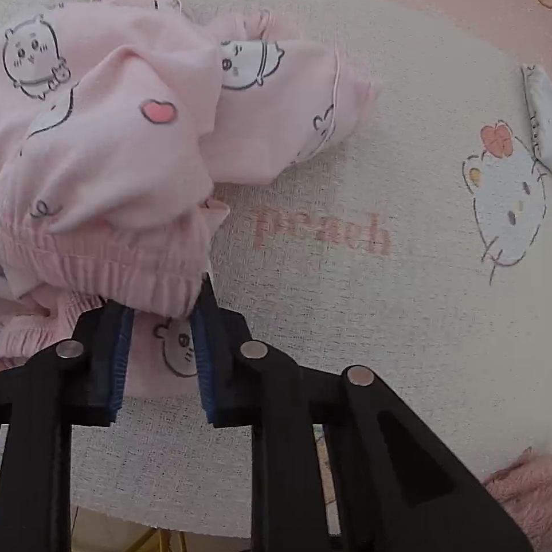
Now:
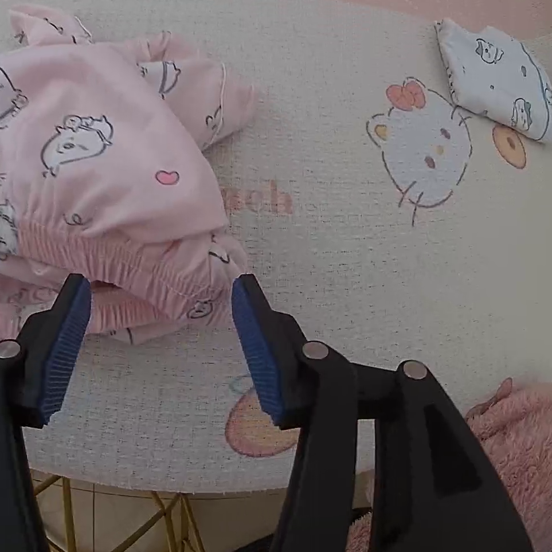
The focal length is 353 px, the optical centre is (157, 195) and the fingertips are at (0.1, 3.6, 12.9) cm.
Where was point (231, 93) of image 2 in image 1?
[346, 90]
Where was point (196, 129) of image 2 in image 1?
[299, 131]
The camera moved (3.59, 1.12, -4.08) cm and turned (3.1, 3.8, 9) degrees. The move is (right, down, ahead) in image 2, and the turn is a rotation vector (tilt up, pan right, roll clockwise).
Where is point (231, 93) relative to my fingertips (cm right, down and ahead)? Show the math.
Match in image 1: (346, 90)
Lens distortion: too large to triangulate
Depth by eye ≈ 21.2 cm
Right of the camera ≈ 4.7 cm
Down from the camera ≈ -6.4 cm
Offset = (right, down, depth) − fingertips = (4.7, -6.4, 21.2) − (0.1, 3.6, 12.9) = (4.6, -10.0, 8.3) cm
Is that point where the fingertips would close? no
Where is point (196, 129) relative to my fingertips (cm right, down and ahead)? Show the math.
Match in image 1: (299, 131)
Lens distortion: too large to triangulate
Depth by eye ≈ 20.4 cm
Right of the camera = (x − centre x) × depth ÷ focal length = (196 − 157) × 20.4 ÷ 353 = 2.3 cm
Down from the camera = (y − centre y) × depth ÷ focal length = (129 − 195) × 20.4 ÷ 353 = -3.8 cm
Offset = (right, down, depth) − fingertips = (2.3, -3.8, 20.4) − (0.1, 3.6, 12.9) = (2.2, -7.4, 7.5) cm
Is that point where the fingertips would close? no
